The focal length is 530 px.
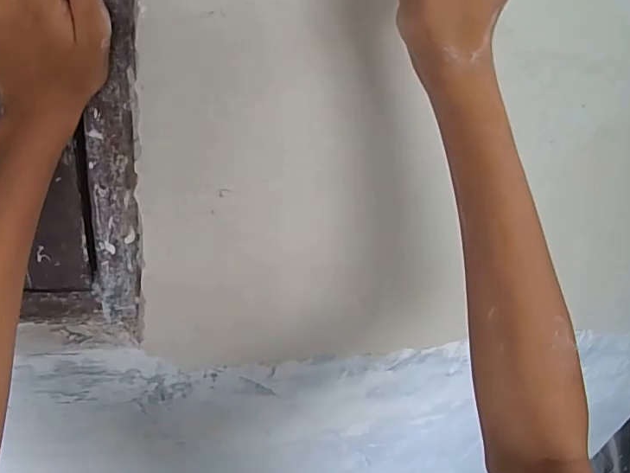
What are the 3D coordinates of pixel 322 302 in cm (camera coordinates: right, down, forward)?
(0.7, 5.6, 44.8)

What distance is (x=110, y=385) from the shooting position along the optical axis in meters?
0.444

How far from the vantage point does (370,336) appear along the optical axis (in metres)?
0.495

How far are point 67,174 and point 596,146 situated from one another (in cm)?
44.2

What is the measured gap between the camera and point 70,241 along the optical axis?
383 millimetres

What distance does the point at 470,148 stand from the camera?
9.29 inches

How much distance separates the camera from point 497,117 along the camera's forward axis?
9.00 inches

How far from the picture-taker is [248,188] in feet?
1.172

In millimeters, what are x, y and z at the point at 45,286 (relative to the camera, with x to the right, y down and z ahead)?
(-222, 42, 399)

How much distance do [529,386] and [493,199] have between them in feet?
0.338

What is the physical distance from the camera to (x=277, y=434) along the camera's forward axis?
0.558 metres

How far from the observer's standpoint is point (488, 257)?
0.254 metres

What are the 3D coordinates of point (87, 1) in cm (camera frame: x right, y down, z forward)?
(-11.9, -12.9, 24.9)

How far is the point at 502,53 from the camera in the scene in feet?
1.113
